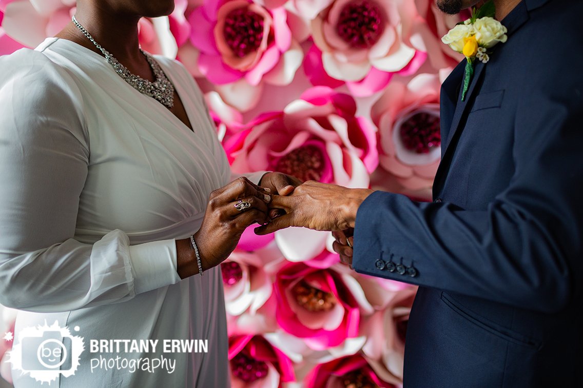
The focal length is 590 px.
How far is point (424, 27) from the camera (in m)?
1.170
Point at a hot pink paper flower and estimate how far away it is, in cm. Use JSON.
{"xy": [308, 152], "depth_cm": 121.7}
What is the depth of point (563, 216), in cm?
70.3
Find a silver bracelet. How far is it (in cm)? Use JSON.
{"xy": [196, 253], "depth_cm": 87.5}
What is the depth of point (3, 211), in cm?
76.7
